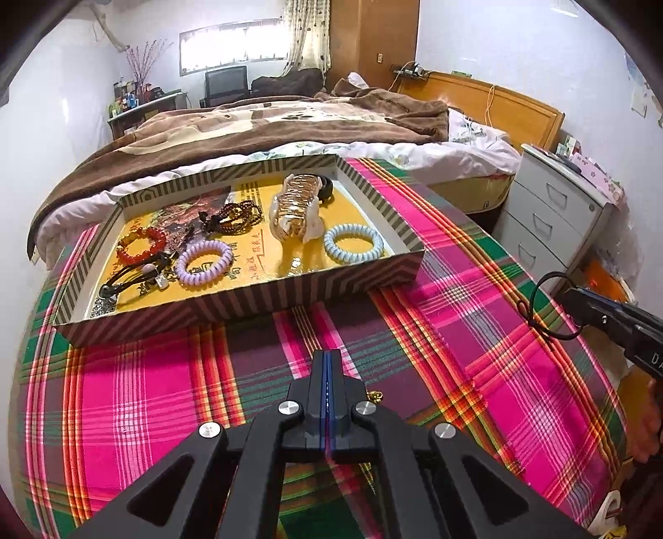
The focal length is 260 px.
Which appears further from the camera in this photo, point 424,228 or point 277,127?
point 277,127

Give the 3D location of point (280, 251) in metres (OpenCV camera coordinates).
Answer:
(-0.043, -0.035, 0.225)

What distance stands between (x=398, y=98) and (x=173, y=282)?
165.8 centimetres

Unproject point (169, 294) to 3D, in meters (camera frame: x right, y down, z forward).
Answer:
(-0.135, 0.003, 0.185)

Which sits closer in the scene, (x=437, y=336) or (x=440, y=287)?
(x=437, y=336)

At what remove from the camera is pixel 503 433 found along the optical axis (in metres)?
0.121

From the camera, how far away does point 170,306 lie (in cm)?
14.4

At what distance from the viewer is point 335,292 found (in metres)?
0.188

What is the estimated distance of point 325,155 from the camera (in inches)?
12.73

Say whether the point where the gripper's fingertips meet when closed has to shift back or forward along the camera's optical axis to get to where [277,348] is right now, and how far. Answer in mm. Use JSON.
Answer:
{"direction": "forward", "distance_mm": 34}

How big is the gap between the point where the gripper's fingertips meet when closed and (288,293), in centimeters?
5.9

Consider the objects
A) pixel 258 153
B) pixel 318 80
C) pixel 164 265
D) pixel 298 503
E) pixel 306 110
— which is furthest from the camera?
pixel 318 80

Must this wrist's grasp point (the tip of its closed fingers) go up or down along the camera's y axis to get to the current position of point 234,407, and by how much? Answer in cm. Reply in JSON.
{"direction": "down", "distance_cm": 3.6}

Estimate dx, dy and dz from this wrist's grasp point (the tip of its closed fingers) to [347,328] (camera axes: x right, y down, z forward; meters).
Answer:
(0.014, -0.008, 0.047)

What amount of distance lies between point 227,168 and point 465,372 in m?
0.351

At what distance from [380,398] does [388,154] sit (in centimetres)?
69.2

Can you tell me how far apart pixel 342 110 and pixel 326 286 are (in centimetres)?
140.5

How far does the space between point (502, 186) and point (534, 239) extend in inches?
9.71

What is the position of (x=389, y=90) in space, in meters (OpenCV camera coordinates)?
(0.508, -1.663, 1.593)

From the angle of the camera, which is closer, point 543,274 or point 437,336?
point 437,336

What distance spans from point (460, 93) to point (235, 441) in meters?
1.927

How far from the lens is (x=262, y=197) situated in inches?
11.60

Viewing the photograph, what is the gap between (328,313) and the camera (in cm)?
18.6

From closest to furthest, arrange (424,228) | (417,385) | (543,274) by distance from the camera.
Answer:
(417,385), (424,228), (543,274)

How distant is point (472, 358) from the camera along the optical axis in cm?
16.1

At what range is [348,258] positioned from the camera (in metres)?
0.213

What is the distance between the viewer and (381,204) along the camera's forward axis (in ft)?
0.799
